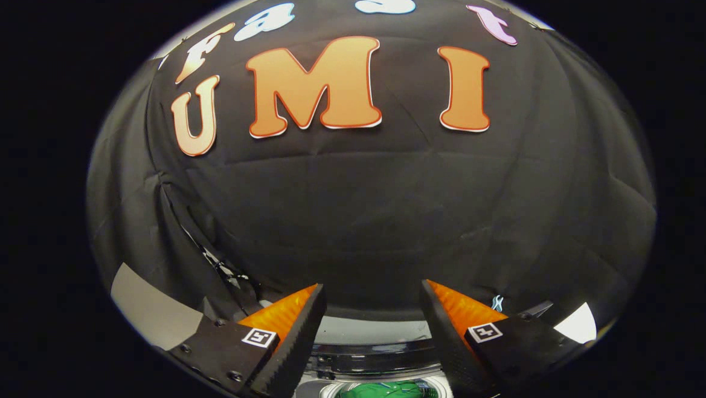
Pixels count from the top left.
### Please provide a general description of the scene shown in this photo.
A wide-angle view shows a dark, creased fabric backdrop with large colored letters attached near the top. Two gripper fingers with orange parts and black-and-white square markers extend in from the bottom. Between them, at the lower edge, a green item is visible in a pale surround.

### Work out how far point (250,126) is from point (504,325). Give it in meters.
~0.667 m.

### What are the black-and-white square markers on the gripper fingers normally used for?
Visual tracking by a camera.

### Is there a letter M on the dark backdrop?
Yes, a letter M is displayed on the dark backdrop.

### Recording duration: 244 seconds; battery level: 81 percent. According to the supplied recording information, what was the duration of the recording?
244 seconds.

